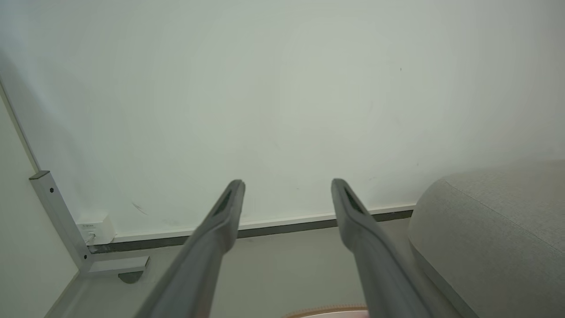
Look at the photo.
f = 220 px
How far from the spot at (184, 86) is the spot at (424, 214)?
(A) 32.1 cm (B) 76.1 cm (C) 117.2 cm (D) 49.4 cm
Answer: (B) 76.1 cm
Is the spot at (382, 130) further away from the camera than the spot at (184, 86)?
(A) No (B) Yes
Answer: (B) Yes
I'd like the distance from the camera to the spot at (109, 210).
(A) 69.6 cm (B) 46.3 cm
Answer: (A) 69.6 cm
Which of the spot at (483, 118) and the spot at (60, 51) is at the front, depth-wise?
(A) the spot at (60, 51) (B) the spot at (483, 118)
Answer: (A) the spot at (60, 51)
